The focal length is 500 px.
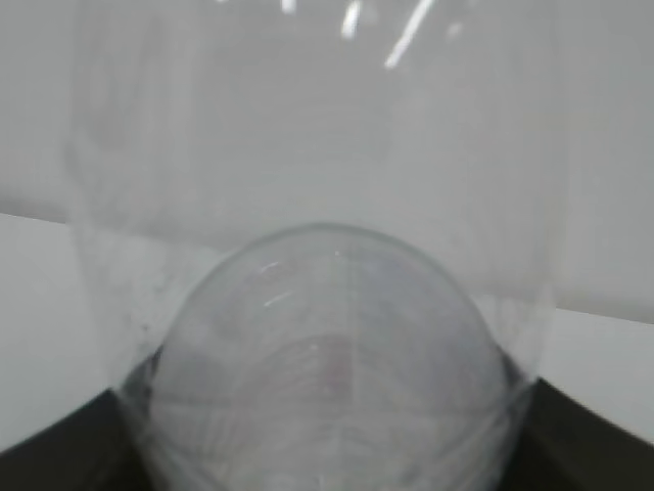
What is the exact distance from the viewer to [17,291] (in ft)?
1.016

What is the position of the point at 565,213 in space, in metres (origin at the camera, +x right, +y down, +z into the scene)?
(0.141, -0.008, 0.302)

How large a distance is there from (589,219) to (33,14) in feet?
1.125

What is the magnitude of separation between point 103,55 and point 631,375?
0.357 m

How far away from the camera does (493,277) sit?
0.325 meters

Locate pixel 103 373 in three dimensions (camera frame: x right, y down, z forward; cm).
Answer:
(-11.8, 7.7, 26.4)

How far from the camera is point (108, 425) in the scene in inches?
2.91

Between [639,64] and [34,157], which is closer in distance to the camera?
[639,64]

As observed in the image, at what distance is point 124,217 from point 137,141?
5.3 cm

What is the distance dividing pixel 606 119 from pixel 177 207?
0.261m

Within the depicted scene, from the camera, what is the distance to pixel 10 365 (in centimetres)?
26.6

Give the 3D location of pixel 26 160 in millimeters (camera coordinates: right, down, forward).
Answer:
(-216, -48, 360)

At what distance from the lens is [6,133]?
0.349 meters

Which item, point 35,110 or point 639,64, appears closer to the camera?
point 639,64

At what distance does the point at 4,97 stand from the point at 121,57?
0.087 m

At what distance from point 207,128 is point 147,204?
67 mm

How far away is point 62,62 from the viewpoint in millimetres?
307

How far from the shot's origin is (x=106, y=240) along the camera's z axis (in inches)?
13.57

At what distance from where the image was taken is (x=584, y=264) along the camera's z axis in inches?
12.30

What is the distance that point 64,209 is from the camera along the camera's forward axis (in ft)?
1.247
